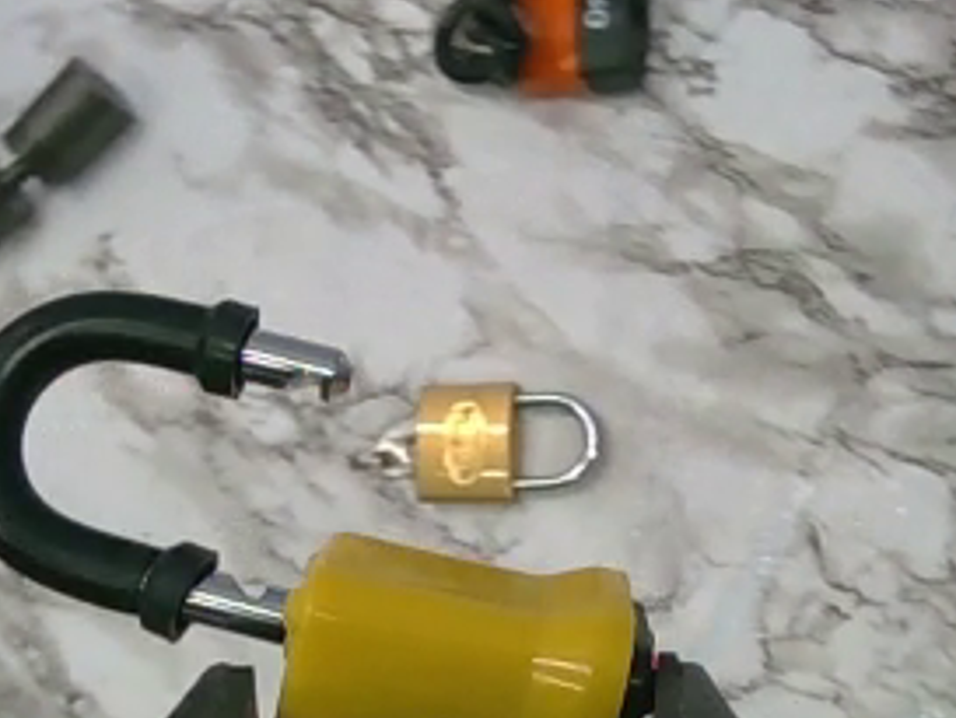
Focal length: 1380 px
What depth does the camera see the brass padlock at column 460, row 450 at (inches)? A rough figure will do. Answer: 17 inches.
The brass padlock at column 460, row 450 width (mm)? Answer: 35 millimetres.
